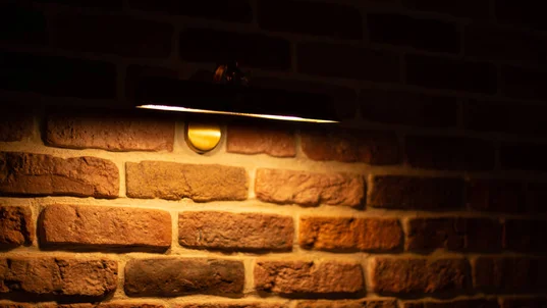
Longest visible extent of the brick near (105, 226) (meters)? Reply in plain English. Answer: close to 0.20 metres
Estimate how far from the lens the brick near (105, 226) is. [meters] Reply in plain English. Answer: Somewhere near 1.33 metres.
